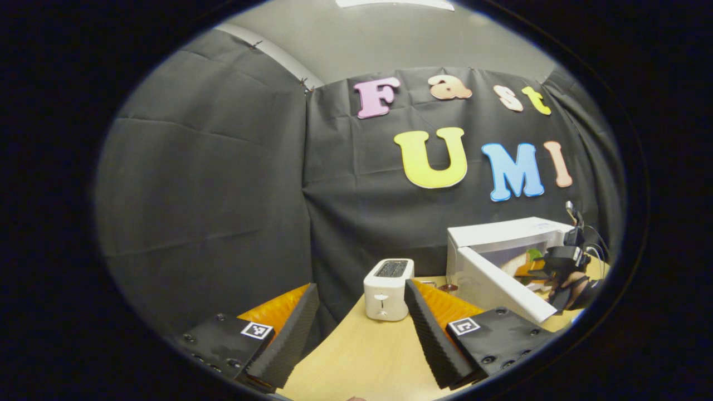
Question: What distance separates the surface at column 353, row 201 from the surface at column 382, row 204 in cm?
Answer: 13.7

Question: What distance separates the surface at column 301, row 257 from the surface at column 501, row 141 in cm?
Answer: 121.9

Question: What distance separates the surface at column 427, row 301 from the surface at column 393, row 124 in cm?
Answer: 93.4

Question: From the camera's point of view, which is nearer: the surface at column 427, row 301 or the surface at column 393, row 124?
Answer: surface at column 427, row 301

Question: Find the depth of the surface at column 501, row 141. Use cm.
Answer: 64.4

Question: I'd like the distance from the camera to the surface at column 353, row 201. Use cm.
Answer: 84.6

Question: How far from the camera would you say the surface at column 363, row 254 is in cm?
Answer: 83.2

